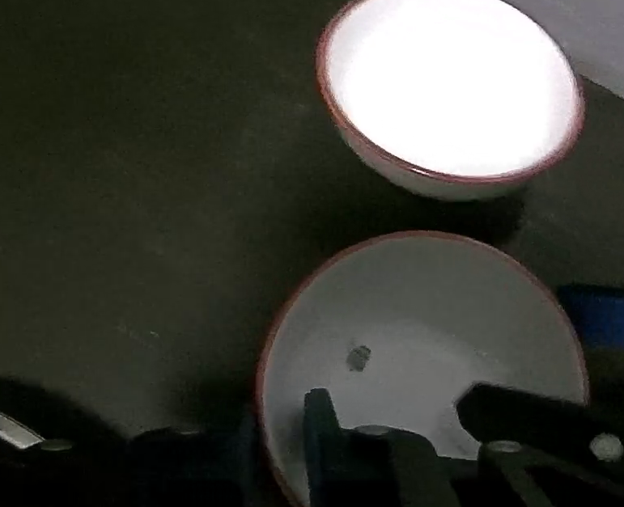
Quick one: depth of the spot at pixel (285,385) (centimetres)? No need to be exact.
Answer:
I'd estimate 16 centimetres.
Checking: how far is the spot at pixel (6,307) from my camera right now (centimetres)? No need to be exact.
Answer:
It's about 20 centimetres away.
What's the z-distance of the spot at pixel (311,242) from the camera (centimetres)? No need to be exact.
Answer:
About 21 centimetres from the camera.
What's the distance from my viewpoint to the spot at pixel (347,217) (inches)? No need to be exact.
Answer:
It's 8 inches away.
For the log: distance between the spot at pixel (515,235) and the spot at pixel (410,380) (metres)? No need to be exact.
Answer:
Roughly 0.07 metres.
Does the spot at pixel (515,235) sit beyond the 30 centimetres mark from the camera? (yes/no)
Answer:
No
